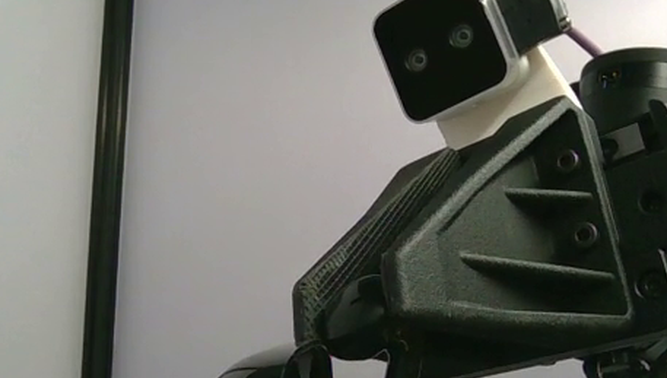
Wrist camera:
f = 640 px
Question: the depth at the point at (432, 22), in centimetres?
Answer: 20.7 cm

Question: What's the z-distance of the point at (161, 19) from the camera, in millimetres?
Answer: 943 mm

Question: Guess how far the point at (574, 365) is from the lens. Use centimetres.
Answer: 68.4 cm

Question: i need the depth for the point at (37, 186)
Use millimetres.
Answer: 839 mm

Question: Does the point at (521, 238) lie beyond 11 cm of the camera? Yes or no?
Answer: yes

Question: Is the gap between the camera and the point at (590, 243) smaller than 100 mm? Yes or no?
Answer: no

